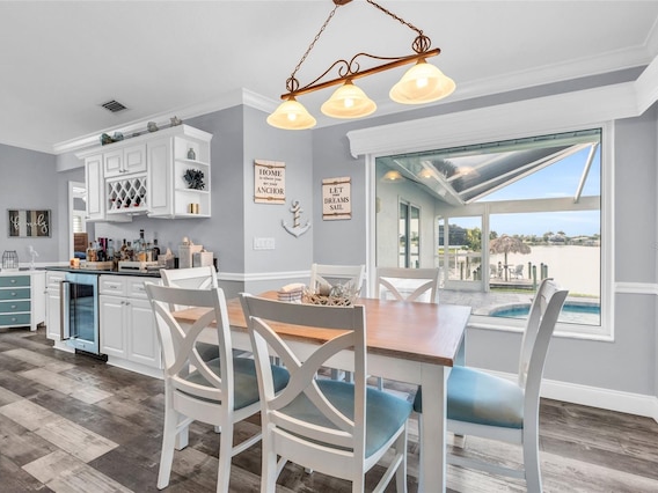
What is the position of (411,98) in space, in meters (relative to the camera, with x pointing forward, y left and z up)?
(1.80, -0.43, 0.76)

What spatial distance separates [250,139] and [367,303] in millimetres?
2051

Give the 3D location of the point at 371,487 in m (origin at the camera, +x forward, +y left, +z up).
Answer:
(1.72, -0.21, -1.20)

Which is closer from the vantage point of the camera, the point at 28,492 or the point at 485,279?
the point at 28,492

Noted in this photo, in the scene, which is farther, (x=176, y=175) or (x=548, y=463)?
(x=176, y=175)

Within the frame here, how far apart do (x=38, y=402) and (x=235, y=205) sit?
216cm

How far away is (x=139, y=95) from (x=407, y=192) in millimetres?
2789

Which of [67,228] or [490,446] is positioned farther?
[67,228]

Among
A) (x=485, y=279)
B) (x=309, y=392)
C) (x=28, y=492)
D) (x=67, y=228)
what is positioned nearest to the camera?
(x=309, y=392)

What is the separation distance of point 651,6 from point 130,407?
422 centimetres

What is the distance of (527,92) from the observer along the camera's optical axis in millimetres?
2838

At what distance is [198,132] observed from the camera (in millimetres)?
3340

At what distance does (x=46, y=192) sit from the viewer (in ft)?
16.8

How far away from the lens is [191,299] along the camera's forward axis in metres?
1.42

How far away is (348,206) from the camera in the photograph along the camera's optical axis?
12.0 feet

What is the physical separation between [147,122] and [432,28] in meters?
3.08

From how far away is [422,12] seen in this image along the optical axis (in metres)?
2.11

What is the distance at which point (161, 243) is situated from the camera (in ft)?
12.6

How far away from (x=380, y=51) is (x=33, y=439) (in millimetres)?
3429

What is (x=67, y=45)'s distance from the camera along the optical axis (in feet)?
7.98

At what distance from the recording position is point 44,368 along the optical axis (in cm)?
325

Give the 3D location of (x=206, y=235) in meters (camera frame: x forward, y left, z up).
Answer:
(3.51, 1.25, 0.11)

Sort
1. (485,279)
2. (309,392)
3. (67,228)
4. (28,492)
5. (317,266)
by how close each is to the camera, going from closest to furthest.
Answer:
(309,392), (28,492), (317,266), (485,279), (67,228)
